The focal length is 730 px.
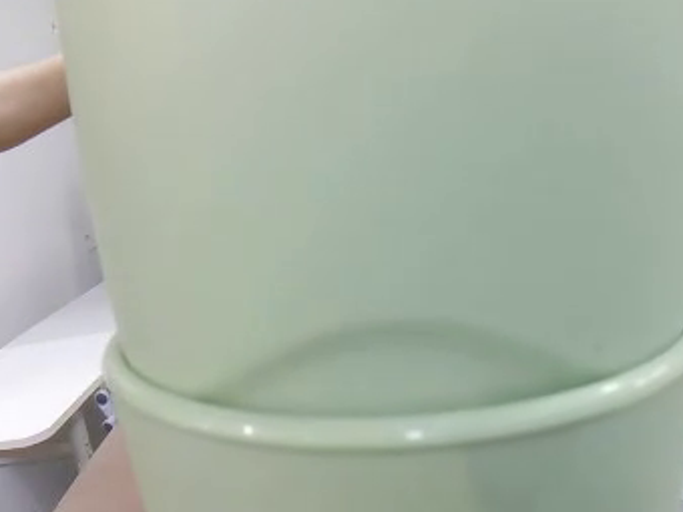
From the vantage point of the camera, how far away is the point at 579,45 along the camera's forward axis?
2.47 inches

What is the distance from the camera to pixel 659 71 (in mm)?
68

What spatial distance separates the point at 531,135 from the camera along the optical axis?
0.06 m

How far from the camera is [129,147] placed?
71 mm

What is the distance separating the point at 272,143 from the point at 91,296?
2826 millimetres

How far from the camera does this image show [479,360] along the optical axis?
0.07 m

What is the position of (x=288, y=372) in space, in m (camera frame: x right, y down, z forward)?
(-0.005, 0.011, 0.069)

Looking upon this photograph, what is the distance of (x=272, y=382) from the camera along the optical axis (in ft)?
0.23

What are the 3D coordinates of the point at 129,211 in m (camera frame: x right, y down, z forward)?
(-0.022, -0.005, 0.074)

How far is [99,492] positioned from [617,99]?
0.79m

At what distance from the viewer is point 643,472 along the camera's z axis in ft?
0.24

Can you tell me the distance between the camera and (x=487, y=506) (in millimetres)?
68

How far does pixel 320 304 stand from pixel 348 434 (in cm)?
1.3

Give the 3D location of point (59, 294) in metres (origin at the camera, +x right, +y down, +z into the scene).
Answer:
(-1.193, 0.139, 2.927)

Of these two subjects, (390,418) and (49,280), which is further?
(49,280)

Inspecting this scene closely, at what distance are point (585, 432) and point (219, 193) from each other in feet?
0.14

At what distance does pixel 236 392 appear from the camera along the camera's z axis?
0.07 m

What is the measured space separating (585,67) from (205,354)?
46 mm

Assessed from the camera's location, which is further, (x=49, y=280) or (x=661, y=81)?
(x=49, y=280)
